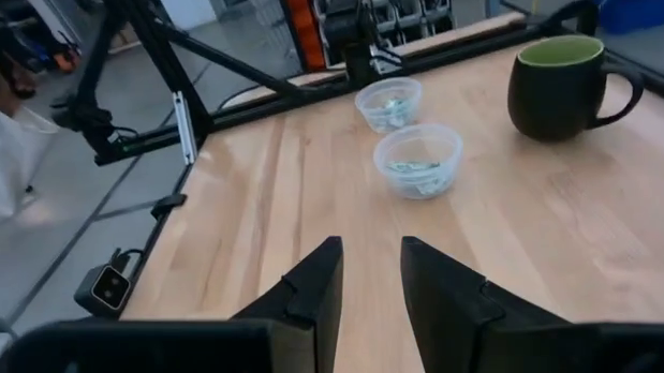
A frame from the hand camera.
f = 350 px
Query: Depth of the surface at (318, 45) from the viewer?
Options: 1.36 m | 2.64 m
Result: 2.64 m
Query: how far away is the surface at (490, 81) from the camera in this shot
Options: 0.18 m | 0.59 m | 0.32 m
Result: 0.59 m
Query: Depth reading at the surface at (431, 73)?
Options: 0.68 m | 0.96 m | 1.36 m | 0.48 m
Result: 0.68 m
